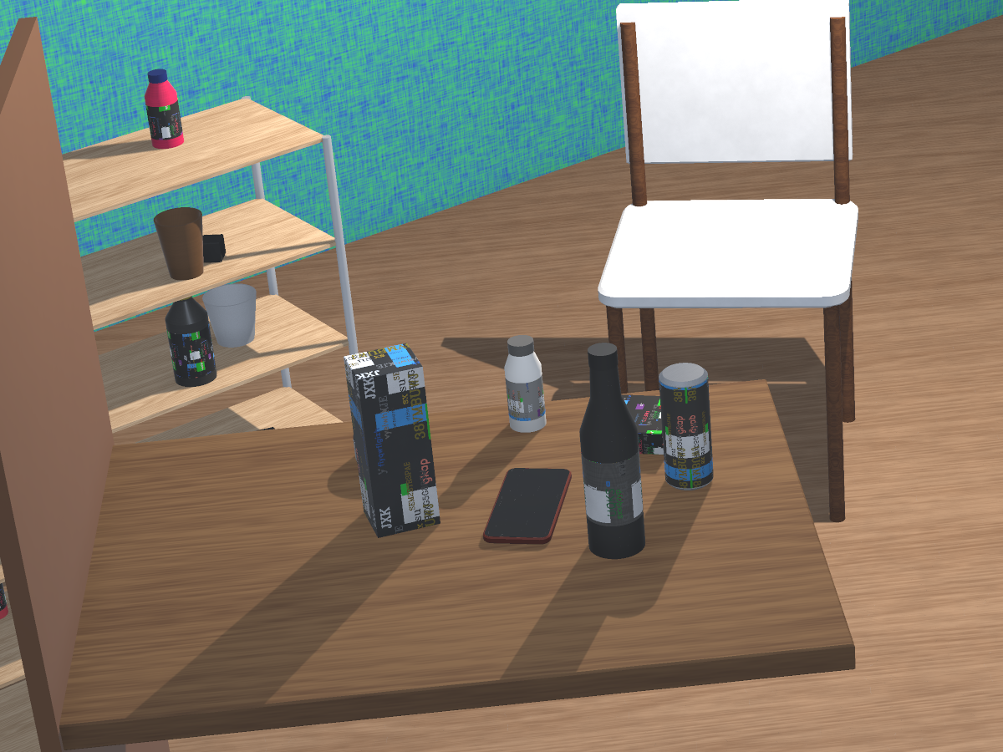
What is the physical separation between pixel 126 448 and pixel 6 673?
110.3 centimetres

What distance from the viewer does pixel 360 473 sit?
264.7 centimetres

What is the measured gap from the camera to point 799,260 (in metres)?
4.314

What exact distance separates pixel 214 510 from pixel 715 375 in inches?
93.08

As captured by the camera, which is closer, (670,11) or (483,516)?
(483,516)

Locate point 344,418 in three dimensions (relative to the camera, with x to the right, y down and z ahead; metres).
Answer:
(-0.317, 0.085, 4.926)

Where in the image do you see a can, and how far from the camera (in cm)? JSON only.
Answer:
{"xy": [686, 426], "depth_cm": 262.2}

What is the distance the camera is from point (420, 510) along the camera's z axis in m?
2.630

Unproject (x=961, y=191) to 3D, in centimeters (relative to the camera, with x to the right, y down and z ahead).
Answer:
(107.3, -43.0, 567.5)

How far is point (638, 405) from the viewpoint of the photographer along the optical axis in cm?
279.1

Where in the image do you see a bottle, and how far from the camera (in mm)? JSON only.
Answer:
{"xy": [524, 386], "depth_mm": 2788}

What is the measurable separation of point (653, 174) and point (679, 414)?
336.5 centimetres

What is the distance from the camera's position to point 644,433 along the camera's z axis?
8.963 ft

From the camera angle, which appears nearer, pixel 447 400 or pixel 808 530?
pixel 808 530

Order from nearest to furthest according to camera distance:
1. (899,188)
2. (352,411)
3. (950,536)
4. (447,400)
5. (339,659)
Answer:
(339,659) < (352,411) < (950,536) < (447,400) < (899,188)

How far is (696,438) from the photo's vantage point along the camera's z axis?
2631 millimetres

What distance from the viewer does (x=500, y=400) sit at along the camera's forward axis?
4935 mm

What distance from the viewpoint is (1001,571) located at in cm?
419.9

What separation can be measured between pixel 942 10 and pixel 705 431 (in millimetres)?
4219
